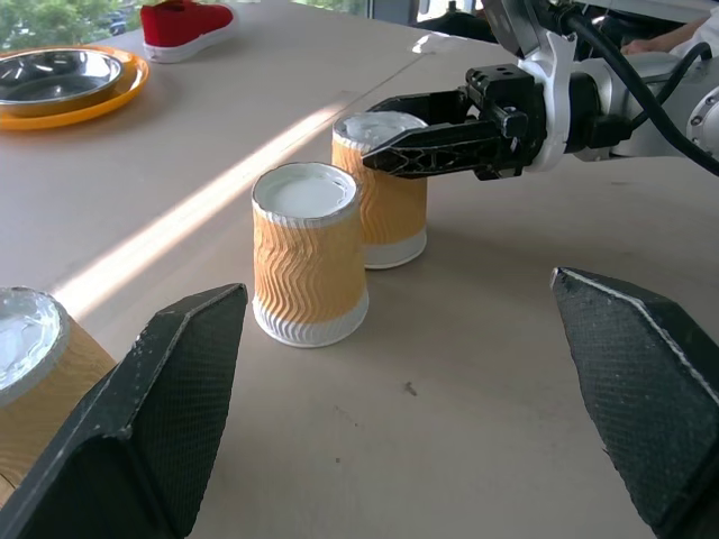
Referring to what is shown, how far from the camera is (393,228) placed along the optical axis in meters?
0.277

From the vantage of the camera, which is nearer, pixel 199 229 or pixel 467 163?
pixel 467 163

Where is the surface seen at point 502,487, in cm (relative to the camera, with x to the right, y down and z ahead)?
(6.6, 9.9, 20.4)

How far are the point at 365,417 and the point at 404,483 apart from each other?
0.037 m

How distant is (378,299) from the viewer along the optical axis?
0.282 meters

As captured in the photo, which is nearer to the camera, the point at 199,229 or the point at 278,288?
the point at 278,288

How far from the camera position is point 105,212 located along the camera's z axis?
337mm

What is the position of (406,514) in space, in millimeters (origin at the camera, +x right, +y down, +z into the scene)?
(21, 107, 195)

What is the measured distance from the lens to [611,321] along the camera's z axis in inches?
3.05

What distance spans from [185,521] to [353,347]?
18.9 cm

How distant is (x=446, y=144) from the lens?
23.0cm

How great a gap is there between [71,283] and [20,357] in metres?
0.155

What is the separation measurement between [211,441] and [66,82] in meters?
0.538

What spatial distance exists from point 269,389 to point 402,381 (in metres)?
0.072

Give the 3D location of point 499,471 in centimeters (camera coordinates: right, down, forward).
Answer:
(6.6, 9.4, 20.9)

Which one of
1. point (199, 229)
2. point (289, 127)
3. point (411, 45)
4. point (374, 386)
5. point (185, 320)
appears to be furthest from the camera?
point (411, 45)

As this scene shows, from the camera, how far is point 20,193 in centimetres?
35.0

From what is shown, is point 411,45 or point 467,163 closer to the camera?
point 467,163

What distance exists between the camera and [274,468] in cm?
20.6

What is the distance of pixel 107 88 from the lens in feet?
1.440

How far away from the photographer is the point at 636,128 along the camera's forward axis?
0.791ft

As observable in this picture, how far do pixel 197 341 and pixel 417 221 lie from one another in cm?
22.7

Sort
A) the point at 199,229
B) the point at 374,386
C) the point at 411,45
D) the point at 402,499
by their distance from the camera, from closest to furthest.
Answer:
the point at 402,499
the point at 374,386
the point at 199,229
the point at 411,45
